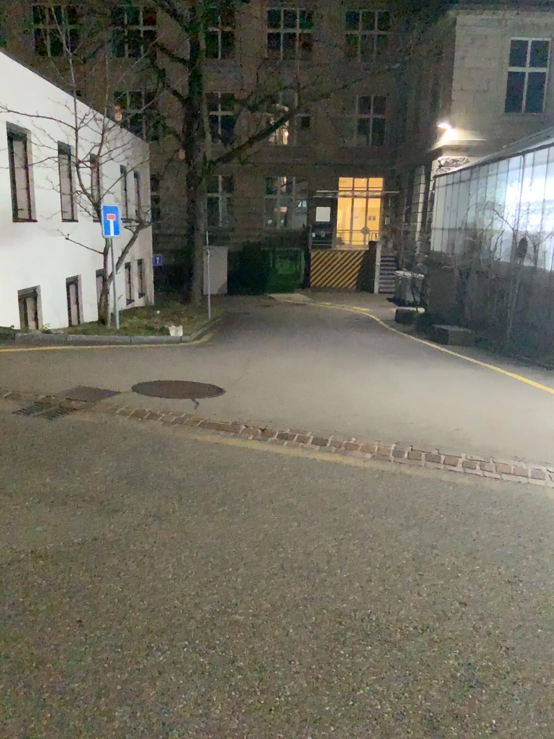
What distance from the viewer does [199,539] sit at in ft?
11.0

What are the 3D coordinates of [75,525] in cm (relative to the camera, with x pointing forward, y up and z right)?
(341, -91, -111)

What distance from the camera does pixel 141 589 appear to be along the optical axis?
112 inches

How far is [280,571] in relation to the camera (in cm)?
308

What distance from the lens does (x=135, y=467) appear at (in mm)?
4262

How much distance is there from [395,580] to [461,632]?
445 millimetres

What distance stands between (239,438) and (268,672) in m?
2.61

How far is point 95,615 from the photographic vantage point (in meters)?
2.64

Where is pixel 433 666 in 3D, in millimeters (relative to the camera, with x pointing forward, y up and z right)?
(2453, -1220, 627)

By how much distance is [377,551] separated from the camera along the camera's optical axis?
3.33 m

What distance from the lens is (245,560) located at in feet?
10.4

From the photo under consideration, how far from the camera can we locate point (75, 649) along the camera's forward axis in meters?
2.42

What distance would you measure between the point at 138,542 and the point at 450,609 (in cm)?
160

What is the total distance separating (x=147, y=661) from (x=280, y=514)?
4.80 ft

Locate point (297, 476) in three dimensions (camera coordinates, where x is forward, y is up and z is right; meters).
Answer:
(4.30, -0.80, 0.15)

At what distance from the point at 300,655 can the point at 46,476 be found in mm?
2285

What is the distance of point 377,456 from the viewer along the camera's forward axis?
4.70 m
